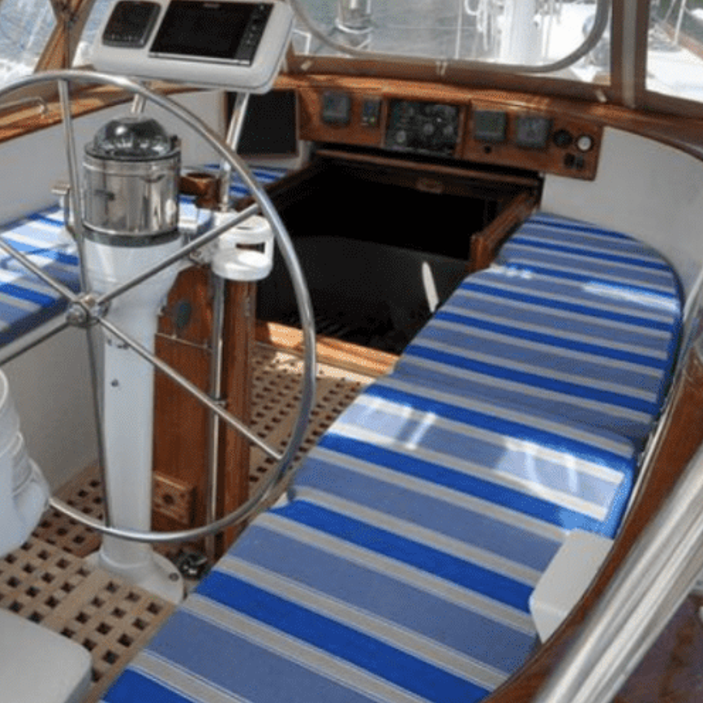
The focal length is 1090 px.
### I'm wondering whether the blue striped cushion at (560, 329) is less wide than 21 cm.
nope

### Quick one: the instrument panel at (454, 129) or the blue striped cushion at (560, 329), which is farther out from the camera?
the instrument panel

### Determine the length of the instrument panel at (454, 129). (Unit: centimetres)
approx. 78.0 cm

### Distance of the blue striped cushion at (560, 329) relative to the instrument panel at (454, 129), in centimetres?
approx. 99.6 cm

